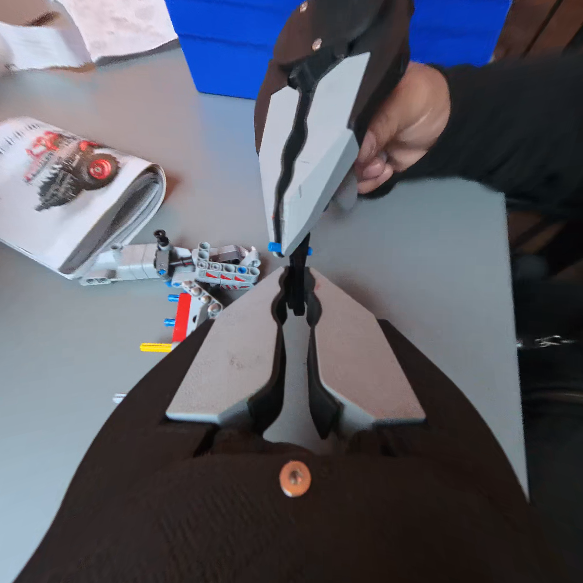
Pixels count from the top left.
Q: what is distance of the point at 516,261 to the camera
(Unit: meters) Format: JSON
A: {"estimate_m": 0.313}
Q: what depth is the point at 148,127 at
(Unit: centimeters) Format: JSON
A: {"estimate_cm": 27.0}
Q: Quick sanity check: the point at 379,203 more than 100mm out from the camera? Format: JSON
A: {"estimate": true}
